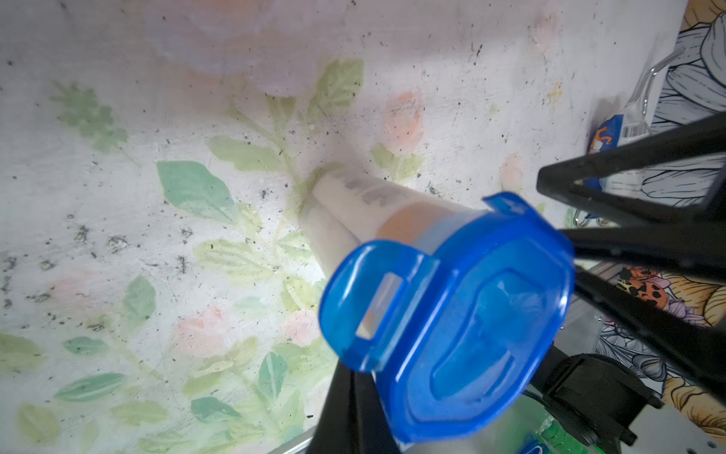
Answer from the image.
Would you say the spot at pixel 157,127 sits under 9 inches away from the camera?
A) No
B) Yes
B
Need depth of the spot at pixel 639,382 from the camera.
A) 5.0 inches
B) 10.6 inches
B
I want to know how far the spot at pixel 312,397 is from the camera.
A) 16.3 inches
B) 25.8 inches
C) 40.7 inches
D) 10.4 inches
D
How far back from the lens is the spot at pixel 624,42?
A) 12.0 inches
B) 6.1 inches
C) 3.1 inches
A
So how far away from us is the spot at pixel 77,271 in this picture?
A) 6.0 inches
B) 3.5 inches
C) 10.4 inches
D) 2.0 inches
A
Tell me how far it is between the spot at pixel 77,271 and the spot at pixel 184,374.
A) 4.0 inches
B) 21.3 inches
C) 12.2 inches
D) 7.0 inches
A
